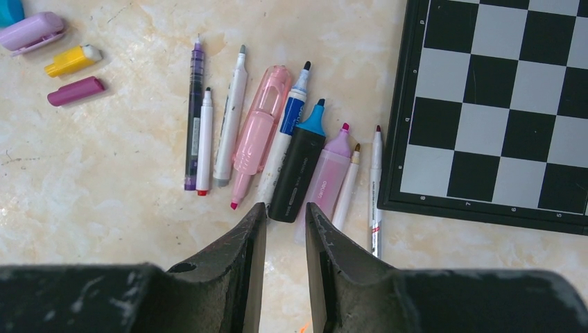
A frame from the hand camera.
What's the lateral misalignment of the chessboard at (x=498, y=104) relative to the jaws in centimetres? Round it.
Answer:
16 centimetres right.
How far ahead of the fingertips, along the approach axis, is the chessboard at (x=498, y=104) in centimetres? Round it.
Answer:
10 centimetres.
